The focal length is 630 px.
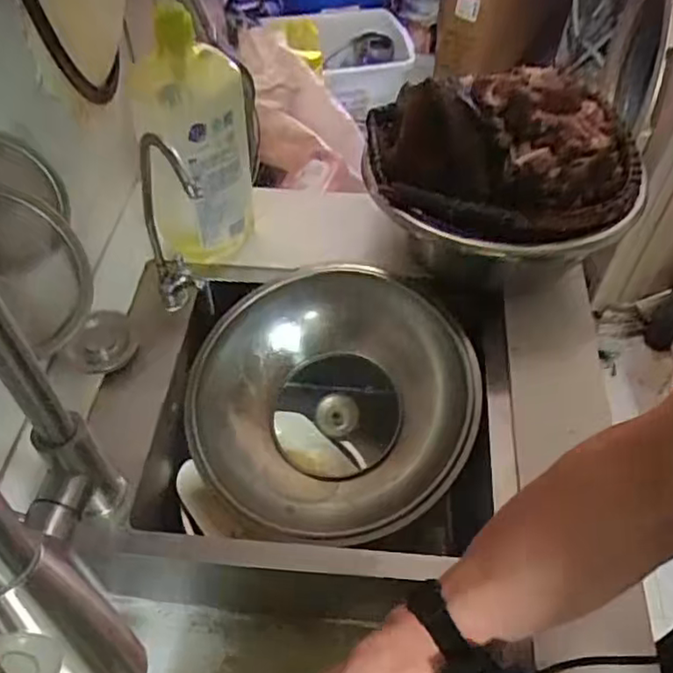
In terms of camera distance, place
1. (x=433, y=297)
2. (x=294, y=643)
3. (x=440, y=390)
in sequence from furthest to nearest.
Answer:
(x=433, y=297) > (x=440, y=390) > (x=294, y=643)

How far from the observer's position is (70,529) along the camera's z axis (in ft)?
1.577

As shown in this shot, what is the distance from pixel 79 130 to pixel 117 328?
0.645 ft

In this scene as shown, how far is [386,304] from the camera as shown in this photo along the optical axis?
72.0 centimetres

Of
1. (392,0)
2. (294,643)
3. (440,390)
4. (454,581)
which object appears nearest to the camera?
(454,581)

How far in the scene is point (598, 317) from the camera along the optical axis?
66.18 inches

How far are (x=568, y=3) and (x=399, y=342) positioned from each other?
92.22 inches

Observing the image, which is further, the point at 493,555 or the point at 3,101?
the point at 3,101

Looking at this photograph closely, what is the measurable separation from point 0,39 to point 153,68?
0.145 meters

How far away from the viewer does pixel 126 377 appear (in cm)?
68.5

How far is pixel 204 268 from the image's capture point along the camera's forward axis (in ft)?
2.605

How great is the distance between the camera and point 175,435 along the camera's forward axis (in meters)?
0.711

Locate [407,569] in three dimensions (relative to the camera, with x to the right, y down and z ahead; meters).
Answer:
(0.062, 0.204, 0.519)

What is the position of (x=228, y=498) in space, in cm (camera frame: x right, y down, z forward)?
(-11.9, 18.2, 66.8)

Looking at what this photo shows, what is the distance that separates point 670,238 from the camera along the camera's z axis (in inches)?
59.20

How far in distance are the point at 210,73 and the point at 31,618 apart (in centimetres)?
60.1

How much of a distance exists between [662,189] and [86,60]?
121.6 centimetres

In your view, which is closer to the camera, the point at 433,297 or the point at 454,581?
the point at 454,581

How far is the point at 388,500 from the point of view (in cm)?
68.1

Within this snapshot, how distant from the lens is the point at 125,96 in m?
0.676

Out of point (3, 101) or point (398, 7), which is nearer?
point (3, 101)

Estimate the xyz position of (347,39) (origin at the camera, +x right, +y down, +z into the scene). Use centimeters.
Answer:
(2.9, -83.9, 202.9)

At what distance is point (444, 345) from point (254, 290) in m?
0.234
